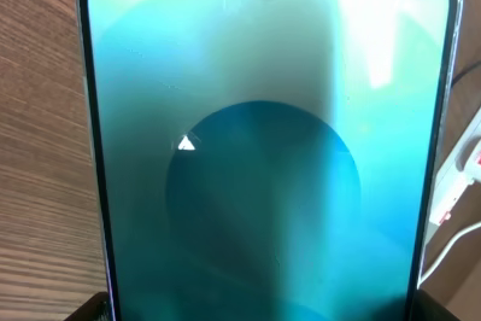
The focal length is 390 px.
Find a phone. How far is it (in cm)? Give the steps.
Position in the image: (267, 62)
Opposite edges: (97, 174), (432, 174)
Size in the image = 432 − 97 = 335 px
Real size ≈ 6.8 cm
Distance = focal length × real size / size in the image = 390 × 6.8 / 335 = 7.9 cm
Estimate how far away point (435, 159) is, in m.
0.080
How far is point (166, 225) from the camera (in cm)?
8.2
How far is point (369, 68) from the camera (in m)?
0.074
